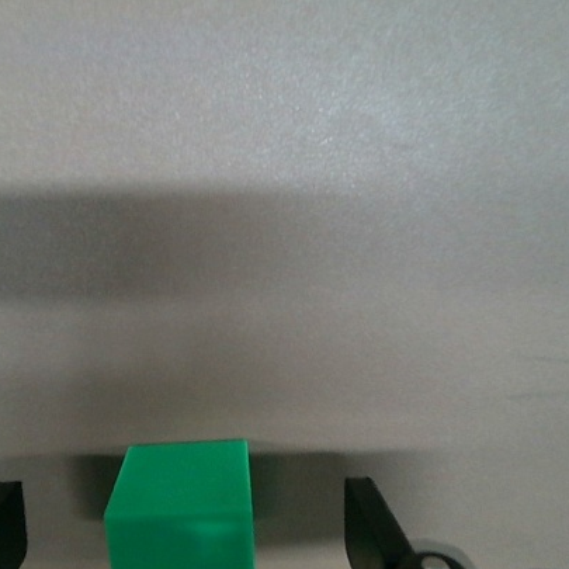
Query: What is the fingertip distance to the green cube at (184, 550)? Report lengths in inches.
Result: approx. 1.4 in
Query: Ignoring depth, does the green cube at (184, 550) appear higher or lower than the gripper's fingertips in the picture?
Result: lower
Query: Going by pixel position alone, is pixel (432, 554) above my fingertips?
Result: no
